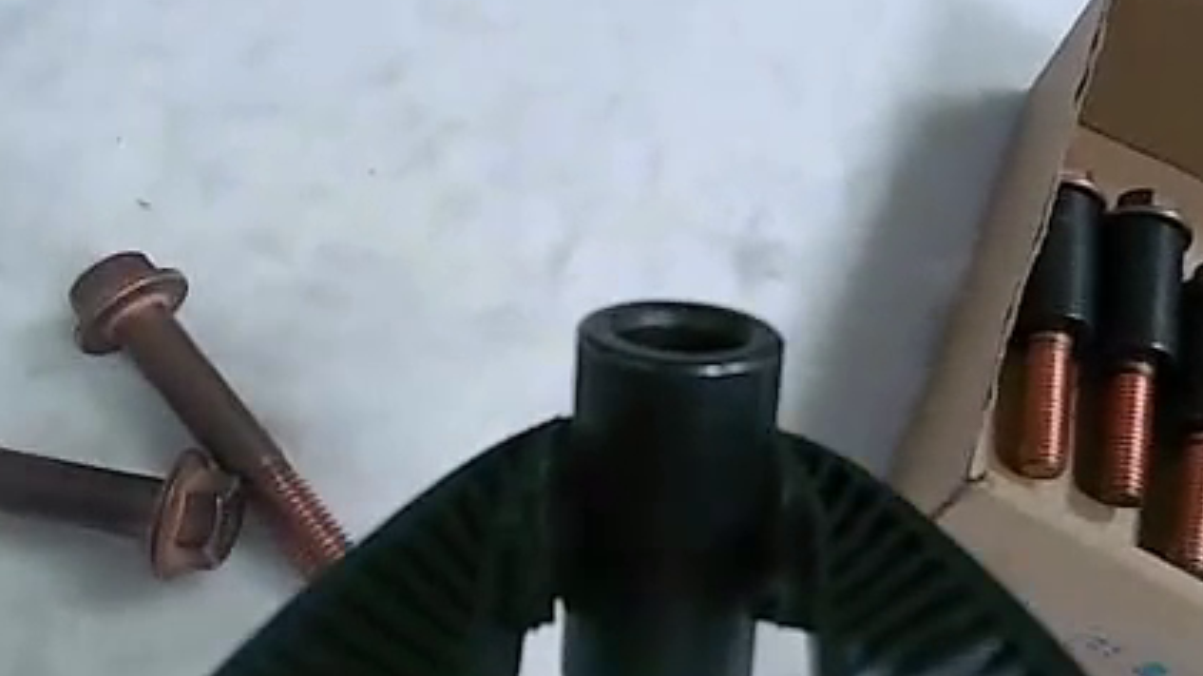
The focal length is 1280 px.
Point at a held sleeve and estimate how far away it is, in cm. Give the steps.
Position in the image: (671, 503)
Opposite edges: (554, 514), (808, 514)
Size in the image = 808 - 554 = 254 px
True size ≈ 2.4 cm
Distance = focal length · true size / size in the image = 1280 · 2.4 / 254 = 12.1 cm
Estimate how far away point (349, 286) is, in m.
0.246
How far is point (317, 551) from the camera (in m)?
0.213
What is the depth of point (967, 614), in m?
0.103
